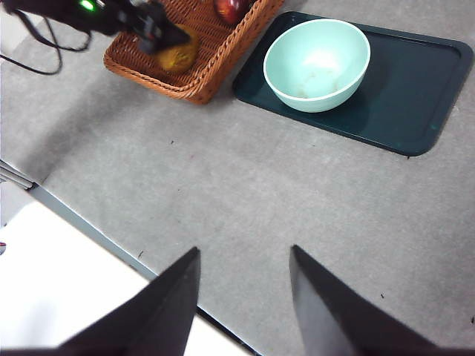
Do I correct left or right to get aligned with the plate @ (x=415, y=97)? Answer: For the plate @ (x=415, y=97), it's right.
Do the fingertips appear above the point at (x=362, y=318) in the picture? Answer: Yes.
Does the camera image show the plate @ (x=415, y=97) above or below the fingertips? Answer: The plate @ (x=415, y=97) appears above the fingertips in the camera image.
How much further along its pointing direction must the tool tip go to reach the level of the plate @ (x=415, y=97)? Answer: About 11.5 in along the axis.
